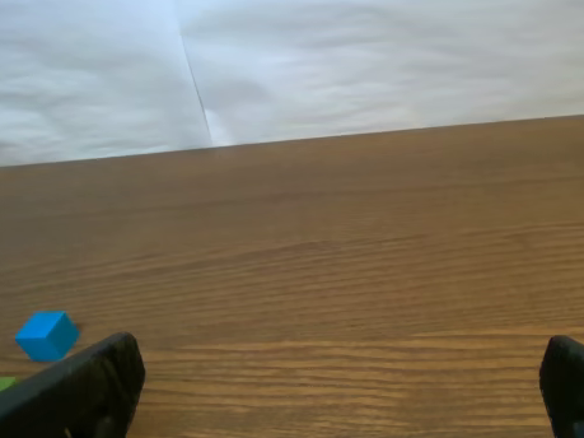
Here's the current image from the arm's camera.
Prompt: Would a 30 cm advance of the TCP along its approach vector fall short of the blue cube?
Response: No.

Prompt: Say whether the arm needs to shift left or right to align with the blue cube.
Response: Left.

